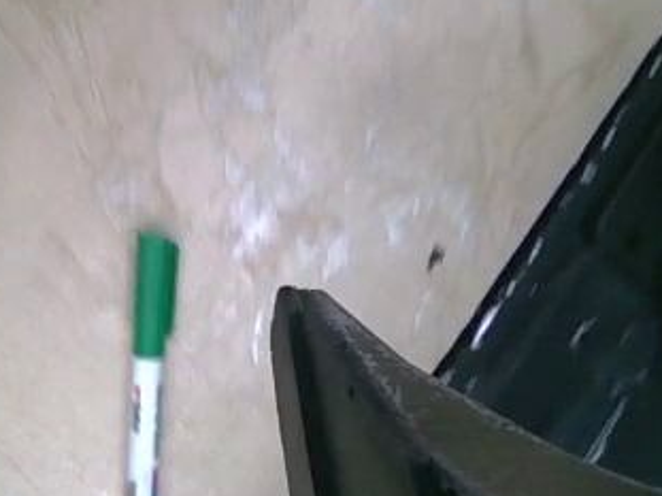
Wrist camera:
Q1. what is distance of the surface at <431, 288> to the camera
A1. 34.1 centimetres.

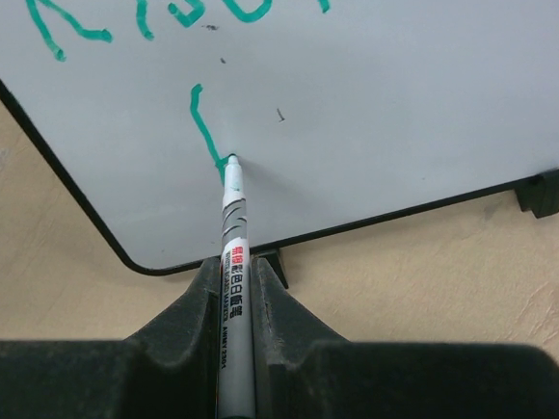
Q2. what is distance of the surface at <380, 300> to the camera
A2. 26.0 centimetres.

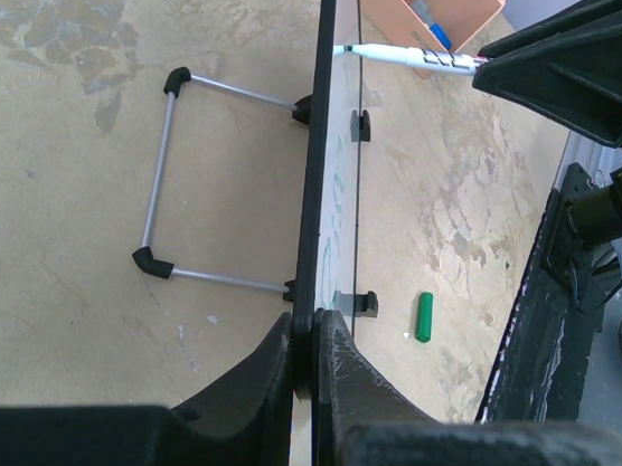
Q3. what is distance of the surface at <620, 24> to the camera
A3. 20.2 centimetres.

